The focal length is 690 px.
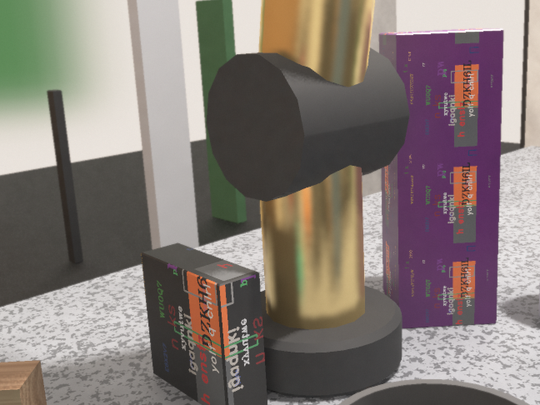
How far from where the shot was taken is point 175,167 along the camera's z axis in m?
2.384

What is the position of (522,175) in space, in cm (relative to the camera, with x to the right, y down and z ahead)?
(34.7, -3.7, 94.1)

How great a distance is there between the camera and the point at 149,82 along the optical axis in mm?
2267

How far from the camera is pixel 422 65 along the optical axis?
17.50 inches

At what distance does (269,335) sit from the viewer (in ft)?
1.350

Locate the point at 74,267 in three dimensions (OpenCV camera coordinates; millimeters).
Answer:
(-765, 256, 2744)

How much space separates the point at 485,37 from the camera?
0.440 metres

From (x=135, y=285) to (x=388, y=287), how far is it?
0.223 metres

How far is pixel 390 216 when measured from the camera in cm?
50.4

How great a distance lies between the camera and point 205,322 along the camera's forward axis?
38.4 cm

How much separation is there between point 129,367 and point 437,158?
0.247 meters

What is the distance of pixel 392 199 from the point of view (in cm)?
48.8

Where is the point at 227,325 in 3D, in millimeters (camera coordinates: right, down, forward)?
(-23, 66, 372)

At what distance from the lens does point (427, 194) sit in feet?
1.527
